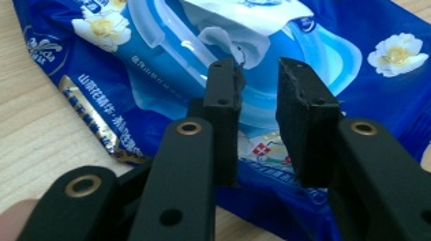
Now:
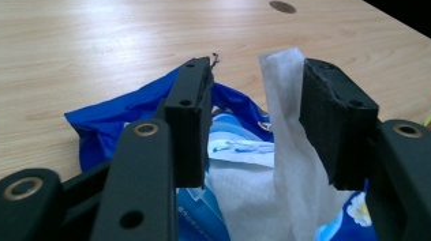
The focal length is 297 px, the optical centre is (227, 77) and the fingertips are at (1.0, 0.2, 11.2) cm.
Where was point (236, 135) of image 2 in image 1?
out of view
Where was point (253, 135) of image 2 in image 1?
out of view
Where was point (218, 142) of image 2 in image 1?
out of view
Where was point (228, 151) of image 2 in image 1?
out of view
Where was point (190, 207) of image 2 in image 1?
[147, 56]
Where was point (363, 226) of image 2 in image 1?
[385, 77]
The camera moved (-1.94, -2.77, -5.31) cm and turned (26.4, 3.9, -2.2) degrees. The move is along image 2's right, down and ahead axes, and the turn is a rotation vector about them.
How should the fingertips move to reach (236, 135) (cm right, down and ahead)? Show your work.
Same point in image 1: out of view, so can't triangulate
Depth by eye ≈ 21.3 cm
Right of the camera = (x − centre x) × depth / focal length = (236 − 227) × 21.3 / 297 = 0.6 cm
Down from the camera = (y − centre y) × depth / focal length = (135 − 77) × 21.3 / 297 = 4.2 cm
From the fingertips = (right, down, depth) − fingertips = (0.6, 4.2, 21.3) − (1.0, 0.2, 11.2) = (-0.4, 4.0, 10.1) cm
Between the fingers? no
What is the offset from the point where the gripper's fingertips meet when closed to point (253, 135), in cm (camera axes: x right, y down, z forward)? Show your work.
Same point in image 1: out of view, so can't triangulate
Depth by eye ≈ 22.3 cm
Right of the camera = (x − centre x) × depth / focal length = (253 − 227) × 22.3 / 297 = 2.0 cm
Down from the camera = (y − centre y) × depth / focal length = (135 − 77) × 22.3 / 297 = 4.4 cm
From the fingertips = (right, down, depth) − fingertips = (2.0, 4.4, 22.3) − (1.0, 0.2, 11.2) = (1.0, 4.2, 11.1) cm
Between the fingers? no
